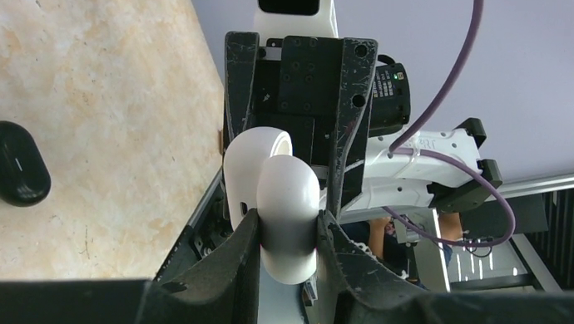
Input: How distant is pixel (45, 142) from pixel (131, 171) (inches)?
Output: 4.4 in
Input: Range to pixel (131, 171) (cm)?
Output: 42.2 cm
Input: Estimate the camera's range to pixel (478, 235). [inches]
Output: 39.1 in
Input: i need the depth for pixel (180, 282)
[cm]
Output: 7.7 cm
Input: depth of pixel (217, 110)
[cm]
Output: 70.1 cm
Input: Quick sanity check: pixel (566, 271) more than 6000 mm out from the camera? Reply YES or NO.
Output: NO
